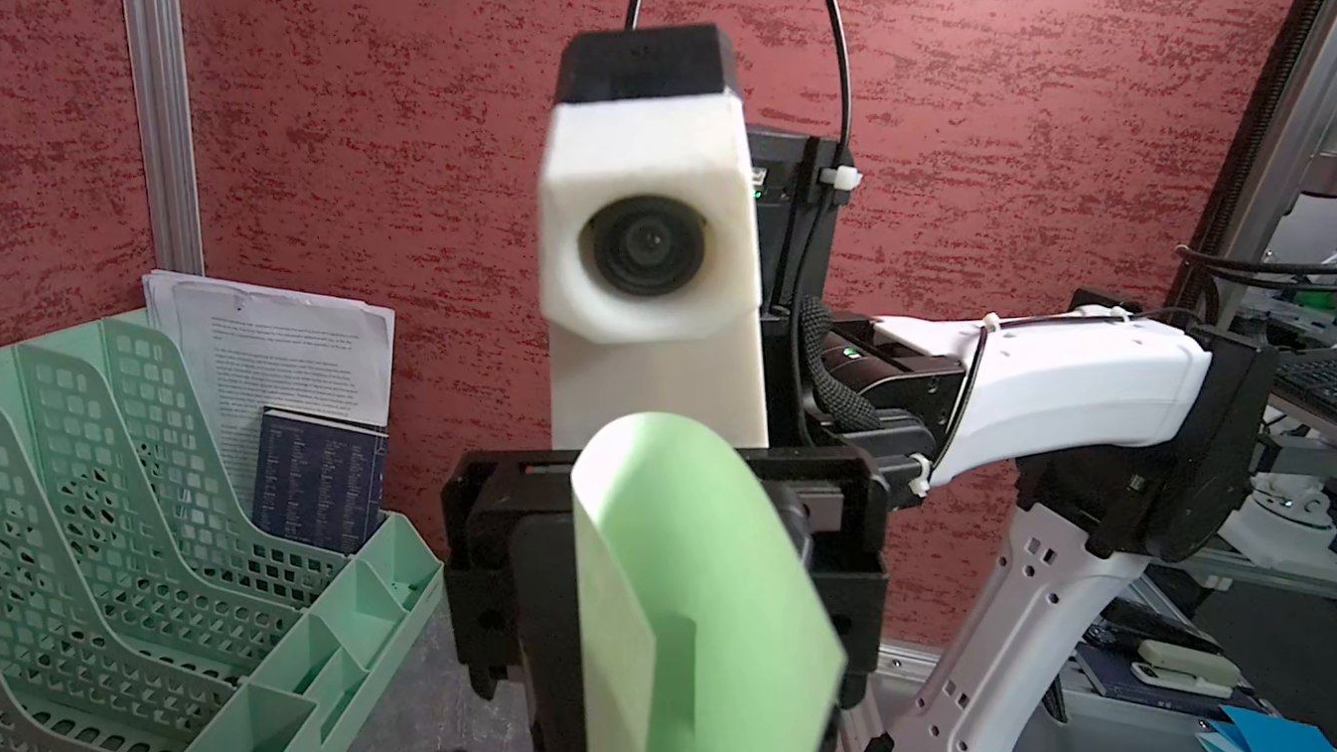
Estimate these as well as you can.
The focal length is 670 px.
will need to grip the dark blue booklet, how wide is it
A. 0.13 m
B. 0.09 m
A
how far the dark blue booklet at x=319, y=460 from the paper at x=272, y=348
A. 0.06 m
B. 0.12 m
B
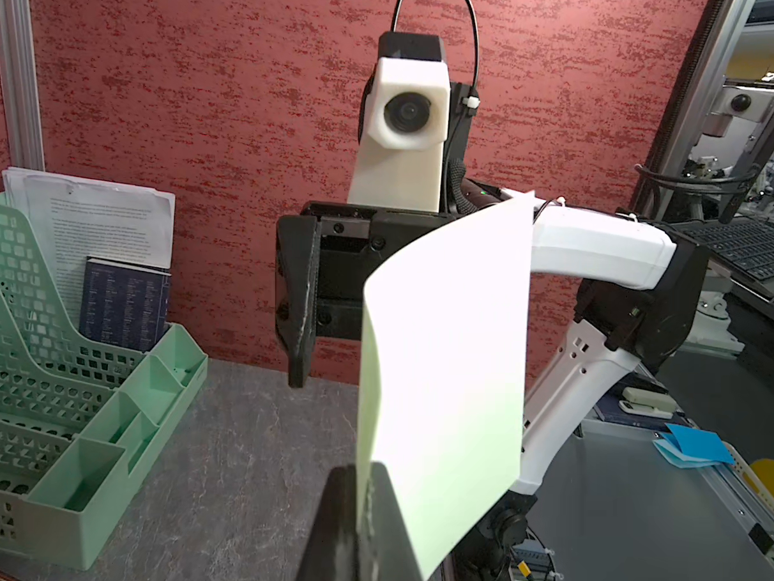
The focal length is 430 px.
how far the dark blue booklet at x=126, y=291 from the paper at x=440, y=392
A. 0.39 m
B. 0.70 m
B
